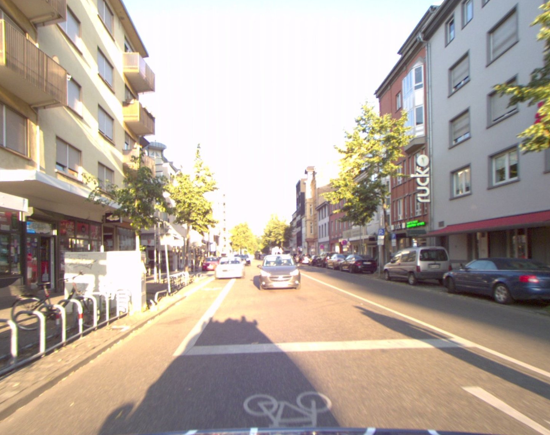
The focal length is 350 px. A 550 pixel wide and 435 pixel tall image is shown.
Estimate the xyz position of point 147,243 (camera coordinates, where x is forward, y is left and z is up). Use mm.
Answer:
(32220, 12188, -2508)

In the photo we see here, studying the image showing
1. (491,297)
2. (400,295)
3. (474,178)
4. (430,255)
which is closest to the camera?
(491,297)

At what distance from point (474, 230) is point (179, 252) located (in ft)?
93.7

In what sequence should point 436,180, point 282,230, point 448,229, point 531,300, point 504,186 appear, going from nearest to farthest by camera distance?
point 531,300 → point 504,186 → point 448,229 → point 436,180 → point 282,230

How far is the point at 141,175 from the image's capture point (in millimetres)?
11191

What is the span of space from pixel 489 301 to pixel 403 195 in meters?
17.2

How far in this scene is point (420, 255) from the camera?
16.0 metres

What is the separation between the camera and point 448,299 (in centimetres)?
1233

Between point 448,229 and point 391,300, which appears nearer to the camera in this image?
point 391,300

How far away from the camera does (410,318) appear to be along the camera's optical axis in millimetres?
8537

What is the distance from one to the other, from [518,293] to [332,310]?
5.09 m

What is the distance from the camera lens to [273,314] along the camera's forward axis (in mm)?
9193

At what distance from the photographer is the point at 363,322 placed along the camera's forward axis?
8.06 m

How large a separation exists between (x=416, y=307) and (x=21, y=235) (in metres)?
13.1

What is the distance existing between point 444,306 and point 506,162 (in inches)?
413

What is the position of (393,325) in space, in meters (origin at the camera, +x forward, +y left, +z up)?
(7.54, -2.58, -2.39)

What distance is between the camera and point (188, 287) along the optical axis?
1705 centimetres

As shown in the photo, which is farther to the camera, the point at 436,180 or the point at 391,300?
the point at 436,180

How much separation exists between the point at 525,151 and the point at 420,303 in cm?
539

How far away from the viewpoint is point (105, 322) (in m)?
7.10

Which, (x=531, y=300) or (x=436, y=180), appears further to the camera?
(x=436, y=180)

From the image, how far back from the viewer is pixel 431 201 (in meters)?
23.8

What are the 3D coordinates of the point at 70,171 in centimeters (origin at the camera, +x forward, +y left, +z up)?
(1549, 929, 202)
